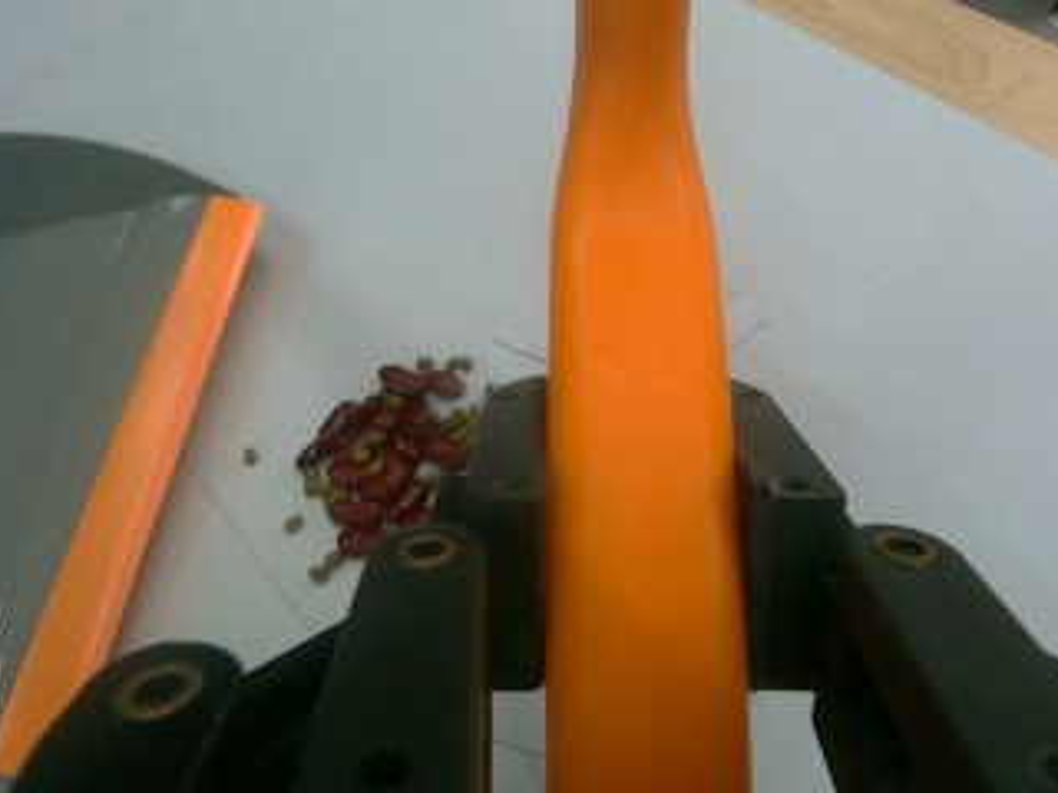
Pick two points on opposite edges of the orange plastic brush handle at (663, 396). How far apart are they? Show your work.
Physical span ≈ 2.2 cm
Edge pixels: (550, 396), (729, 396)
Apparent span = 729 - 550 = 179 px
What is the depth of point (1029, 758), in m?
0.046
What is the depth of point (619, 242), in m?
0.097
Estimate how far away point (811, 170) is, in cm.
26.9
